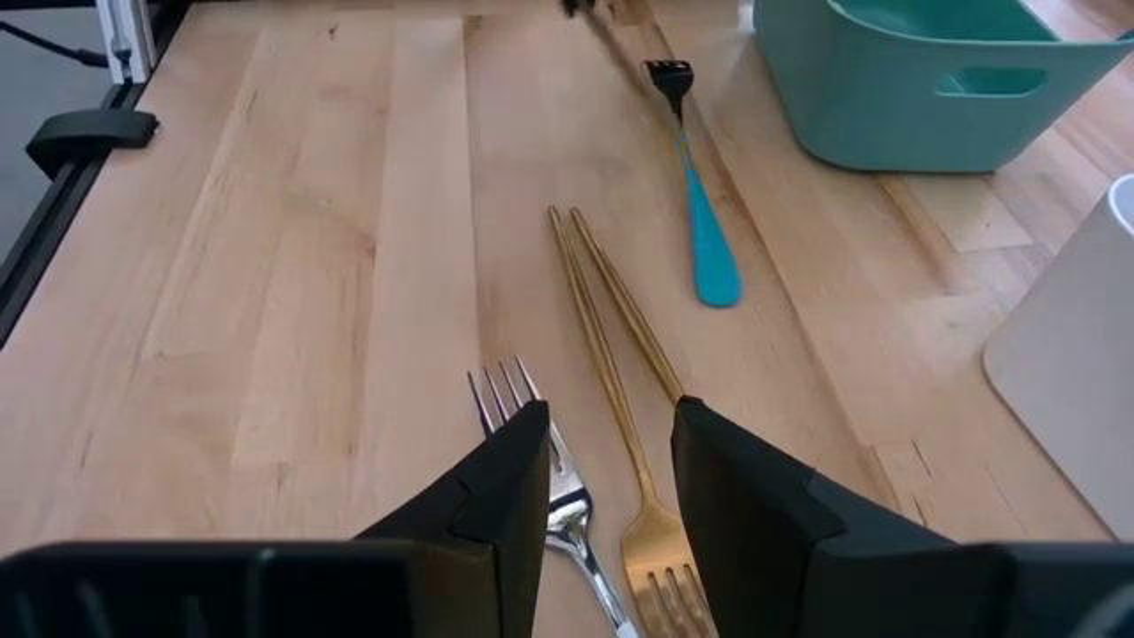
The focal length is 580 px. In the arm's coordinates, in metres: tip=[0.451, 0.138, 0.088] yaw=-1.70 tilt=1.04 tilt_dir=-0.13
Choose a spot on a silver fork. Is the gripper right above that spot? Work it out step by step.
Silver fork: at (567, 509)
Spot straight below the gripper: (597, 568)
Offset right in the image ≈ -0.010 m
Offset up in the image ≈ 0.019 m
Image right, in the arm's axes = (cos(yaw), sin(yaw)) = (cos(-1.70), sin(-1.70)) = (-0.129, -0.992)
Image up, in the arm's axes = (-sin(yaw), cos(yaw)) = (0.992, -0.129)
Move = offset right × image right + offset up × image up = -0.010 × (-0.129, -0.992) + 0.019 × (0.992, -0.129) = (0.020, 0.007) m
Target = tip + move = (0.451, 0.138) + (0.020, 0.007) = (0.471, 0.145) m
Length of the move = √(0.020² + 0.007²) = 0.021 m
Lined up (within 0.02 m)? 0.021 ≥ 0.02, so no
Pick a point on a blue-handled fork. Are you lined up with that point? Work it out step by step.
Blue-handled fork: at (699, 202)
Spot straight below the gripper: (597, 568)
Offset right in the image ≈ 0.058 m
Offset up in the image ≈ 0.176 m
Image right, in the arm's axes = (cos(yaw), sin(yaw)) = (cos(-1.70), sin(-1.70)) = (-0.129, -0.992)
Image up, in the arm's axes = (-sin(yaw), cos(yaw)) = (0.992, -0.129)
Move = offset right × image right + offset up × image up = 0.058 × (-0.129, -0.992) + 0.176 × (0.992, -0.129) = (0.167, -0.080) m
Target = tip + move = (0.451, 0.138) + (0.167, -0.080) = (0.618, 0.058) m
Length of the move = √(0.167² + (-0.080)²) = 0.185 m
Lined up (within 0.02 m)? 0.185 ≥ 0.02, so no
